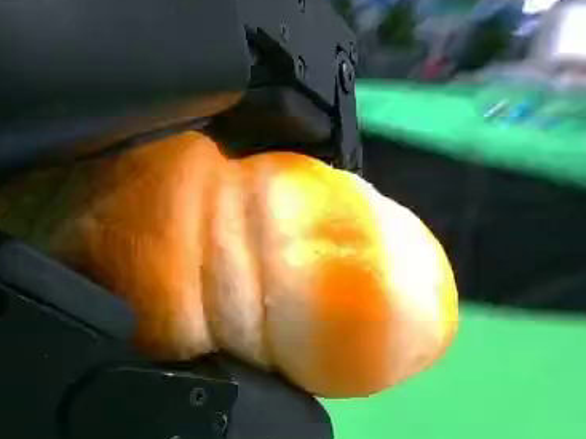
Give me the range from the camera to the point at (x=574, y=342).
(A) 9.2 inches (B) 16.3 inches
(B) 16.3 inches
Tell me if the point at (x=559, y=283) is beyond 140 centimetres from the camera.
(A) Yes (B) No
(B) No
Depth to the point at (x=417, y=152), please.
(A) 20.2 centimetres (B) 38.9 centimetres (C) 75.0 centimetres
(C) 75.0 centimetres
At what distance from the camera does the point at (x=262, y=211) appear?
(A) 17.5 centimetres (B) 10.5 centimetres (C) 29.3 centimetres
(B) 10.5 centimetres
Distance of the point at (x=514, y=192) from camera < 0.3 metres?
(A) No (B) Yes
(A) No
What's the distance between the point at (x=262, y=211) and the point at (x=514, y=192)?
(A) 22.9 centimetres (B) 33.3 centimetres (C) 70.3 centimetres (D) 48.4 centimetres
(C) 70.3 centimetres
